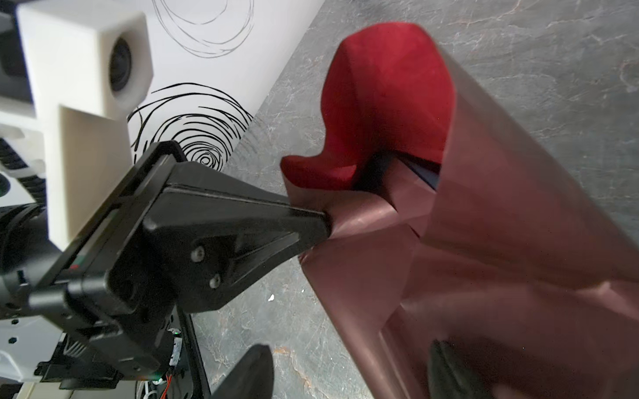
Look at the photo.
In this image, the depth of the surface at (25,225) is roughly 6in.
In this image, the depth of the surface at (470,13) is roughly 13in.
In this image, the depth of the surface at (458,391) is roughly 3in.
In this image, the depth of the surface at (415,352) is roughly 4in.
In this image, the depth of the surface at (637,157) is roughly 7in.
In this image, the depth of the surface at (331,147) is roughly 5in.
